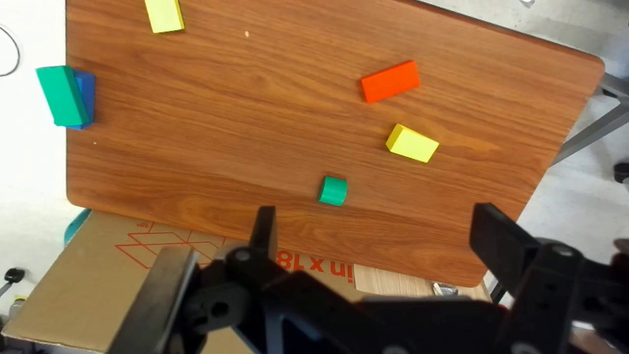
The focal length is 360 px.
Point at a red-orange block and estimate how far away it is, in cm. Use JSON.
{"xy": [391, 81], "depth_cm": 40.3}
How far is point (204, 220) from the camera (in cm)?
49.3
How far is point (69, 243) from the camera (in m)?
0.46
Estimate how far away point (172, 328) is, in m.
0.09
